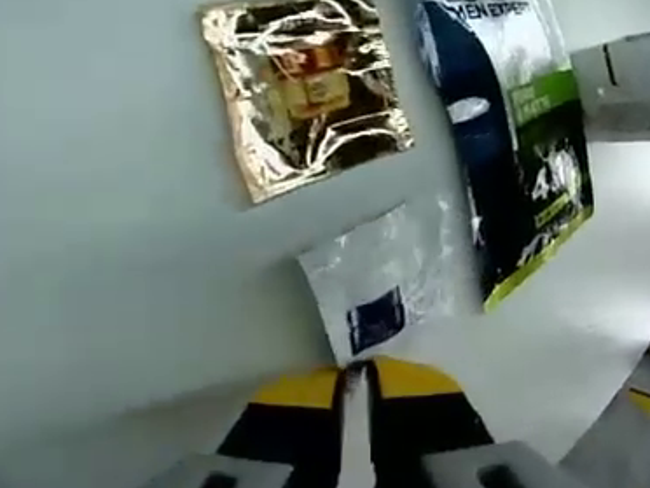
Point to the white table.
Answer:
(11, 158)

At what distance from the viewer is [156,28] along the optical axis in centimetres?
8.9

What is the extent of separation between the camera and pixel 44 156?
0.083 metres

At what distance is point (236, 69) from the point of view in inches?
3.90

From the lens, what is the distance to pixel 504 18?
0.446 feet

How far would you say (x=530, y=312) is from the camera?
186mm

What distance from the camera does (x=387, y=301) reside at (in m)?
0.139

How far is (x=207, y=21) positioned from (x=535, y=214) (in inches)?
6.59

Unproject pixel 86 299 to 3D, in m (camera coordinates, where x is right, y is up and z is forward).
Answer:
(-0.073, -0.020, 0.096)

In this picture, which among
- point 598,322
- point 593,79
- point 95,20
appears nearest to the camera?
point 95,20

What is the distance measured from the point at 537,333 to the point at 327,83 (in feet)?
0.615

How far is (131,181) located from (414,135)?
0.101 m

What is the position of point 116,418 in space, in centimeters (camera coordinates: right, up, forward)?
(-7.3, -6.4, 10.4)

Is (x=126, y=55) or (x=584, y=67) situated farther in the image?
(x=584, y=67)

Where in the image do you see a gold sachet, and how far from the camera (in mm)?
(304, 91), 109 mm

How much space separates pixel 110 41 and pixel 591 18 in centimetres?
30.8

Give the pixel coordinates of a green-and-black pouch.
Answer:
(518, 140)

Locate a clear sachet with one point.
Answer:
(380, 289)

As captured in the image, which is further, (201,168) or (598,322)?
(598,322)

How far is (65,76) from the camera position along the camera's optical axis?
81mm

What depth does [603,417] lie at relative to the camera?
306 millimetres
